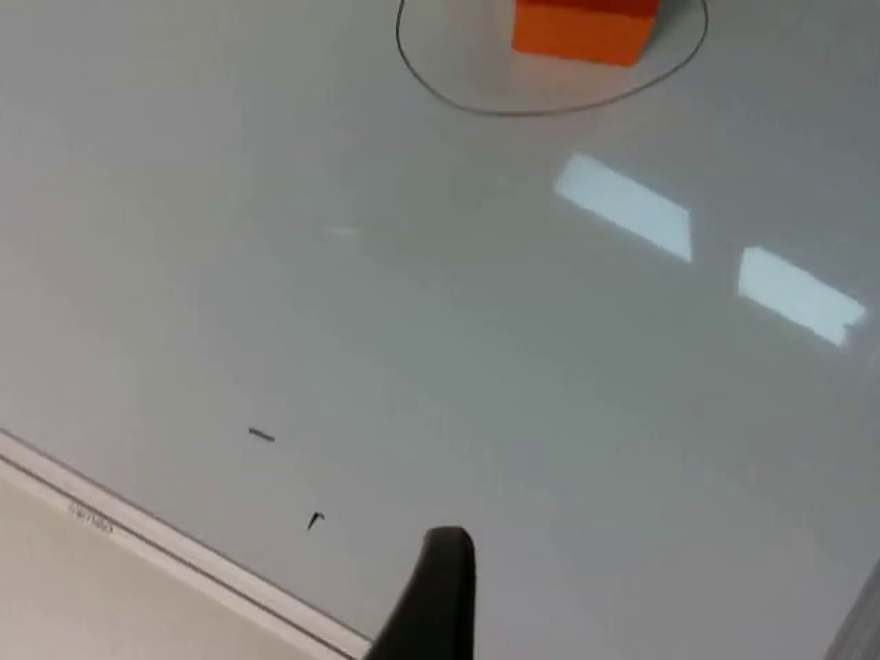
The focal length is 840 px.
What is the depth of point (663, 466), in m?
0.348
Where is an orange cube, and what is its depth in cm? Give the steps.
Pixel: (583, 28)
Edges: (513, 33), (649, 33)
Span in pixels = 649 − 513 = 136 px
Real span ≈ 5.5 cm
Distance = focal length × real span ÷ span in pixels = 840 × 5.5 ÷ 136 = 34.0 cm
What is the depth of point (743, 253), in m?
0.350
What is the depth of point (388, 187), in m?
0.365
